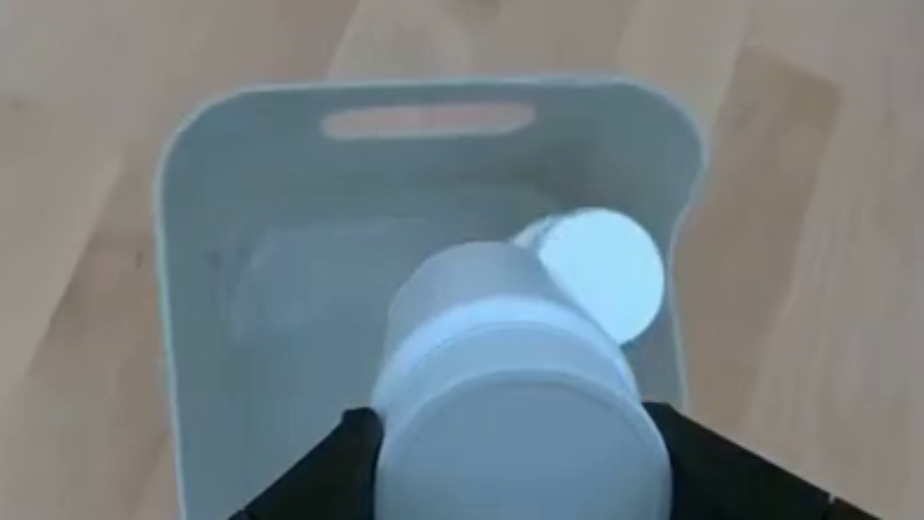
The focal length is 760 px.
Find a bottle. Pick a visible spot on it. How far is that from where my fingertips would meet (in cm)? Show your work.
Where the fingertips would meet: pixel (502, 432), depth ≈ 11.0 cm
Bottle: pixel (596, 269), depth ≈ 19.1 cm
Ahead = object depth - fingertip depth = 19.1 - 11.0 = 8.1 cm
Right of the fingertips ≈ 3.1 cm
Down from the fingertips ≈ -2.7 cm
Distance = sqrt(ahead^2 + right^2 + down^2) = sqrt(8.1^2 + 3.1^2 + (-2.7)^2) = 9.1 cm
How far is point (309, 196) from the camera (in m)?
0.242
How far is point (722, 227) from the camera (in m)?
0.282
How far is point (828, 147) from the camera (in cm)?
29.5
